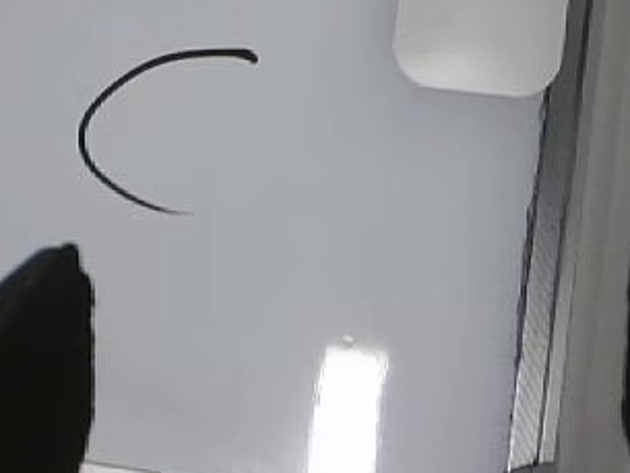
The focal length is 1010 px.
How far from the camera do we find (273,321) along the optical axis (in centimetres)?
40.6

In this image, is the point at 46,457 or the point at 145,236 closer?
the point at 46,457

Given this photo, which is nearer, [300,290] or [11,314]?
[11,314]

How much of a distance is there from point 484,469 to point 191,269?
0.447ft

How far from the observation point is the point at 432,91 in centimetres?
39.0

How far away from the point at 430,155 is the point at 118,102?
127mm

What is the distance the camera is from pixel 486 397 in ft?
1.297

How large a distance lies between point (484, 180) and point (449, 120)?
0.088 feet

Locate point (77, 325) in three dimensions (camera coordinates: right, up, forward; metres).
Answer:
(-0.026, -0.010, 0.117)

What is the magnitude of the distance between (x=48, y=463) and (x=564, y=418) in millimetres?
315

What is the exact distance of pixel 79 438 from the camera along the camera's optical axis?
120 mm

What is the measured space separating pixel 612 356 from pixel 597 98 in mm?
98

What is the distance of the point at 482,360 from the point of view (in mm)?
394

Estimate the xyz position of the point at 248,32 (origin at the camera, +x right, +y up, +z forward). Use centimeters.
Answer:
(-2.7, 8.1, 39.9)

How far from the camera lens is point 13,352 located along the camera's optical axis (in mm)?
98

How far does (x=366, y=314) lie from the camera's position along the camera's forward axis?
400 mm

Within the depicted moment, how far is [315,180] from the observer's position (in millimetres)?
399

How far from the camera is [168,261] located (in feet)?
1.348

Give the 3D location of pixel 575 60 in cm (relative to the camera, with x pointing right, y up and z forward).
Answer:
(10.0, 6.7, 38.2)

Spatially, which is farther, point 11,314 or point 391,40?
point 391,40

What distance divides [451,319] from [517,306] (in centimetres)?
2.6
